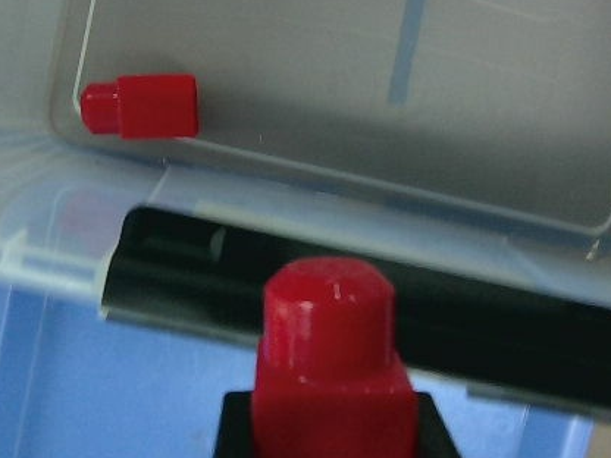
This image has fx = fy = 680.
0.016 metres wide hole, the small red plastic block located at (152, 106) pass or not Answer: no
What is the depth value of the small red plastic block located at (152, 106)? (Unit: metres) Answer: 0.330 metres.
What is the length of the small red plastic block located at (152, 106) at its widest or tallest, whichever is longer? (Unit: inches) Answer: Approximately 2.3 inches.
